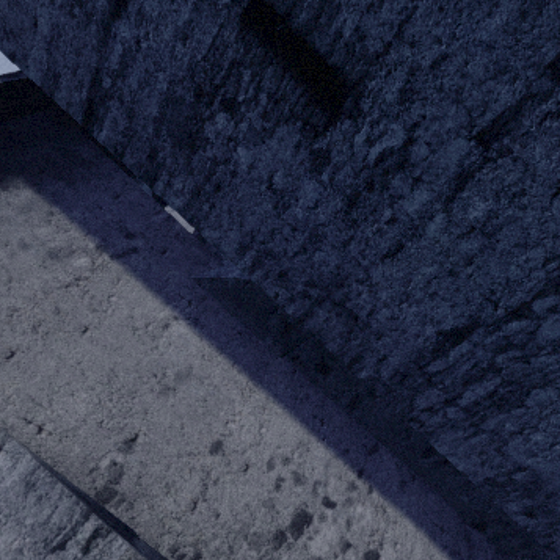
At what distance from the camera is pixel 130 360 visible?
4.42 metres

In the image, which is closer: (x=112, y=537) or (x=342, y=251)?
(x=112, y=537)

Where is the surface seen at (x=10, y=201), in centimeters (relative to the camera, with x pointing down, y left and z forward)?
(-63, 228, 479)

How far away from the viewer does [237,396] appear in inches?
186

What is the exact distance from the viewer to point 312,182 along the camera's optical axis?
3800mm

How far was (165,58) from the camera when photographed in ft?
12.9

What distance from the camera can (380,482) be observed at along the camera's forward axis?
16.2 ft

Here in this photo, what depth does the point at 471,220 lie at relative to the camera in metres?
3.33

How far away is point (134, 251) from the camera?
5130 mm

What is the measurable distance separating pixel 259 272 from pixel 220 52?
1.66 m

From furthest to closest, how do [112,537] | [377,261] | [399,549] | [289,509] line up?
[399,549] > [289,509] > [377,261] > [112,537]

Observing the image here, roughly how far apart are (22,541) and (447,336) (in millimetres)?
3127

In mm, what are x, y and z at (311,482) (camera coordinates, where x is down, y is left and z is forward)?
(1927, -303, 4545)

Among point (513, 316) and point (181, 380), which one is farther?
point (181, 380)

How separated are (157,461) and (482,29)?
3702 millimetres

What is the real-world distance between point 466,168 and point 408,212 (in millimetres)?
500

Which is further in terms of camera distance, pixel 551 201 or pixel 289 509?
pixel 289 509

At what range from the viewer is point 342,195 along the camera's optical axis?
3725 mm

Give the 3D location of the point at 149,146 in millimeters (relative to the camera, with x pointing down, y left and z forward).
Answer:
(-1032, 1010, 4383)

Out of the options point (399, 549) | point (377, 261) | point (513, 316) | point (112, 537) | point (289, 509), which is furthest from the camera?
point (399, 549)

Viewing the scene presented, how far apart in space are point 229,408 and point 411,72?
3.11m

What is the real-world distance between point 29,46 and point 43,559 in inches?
149

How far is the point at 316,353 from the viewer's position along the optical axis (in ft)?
16.9
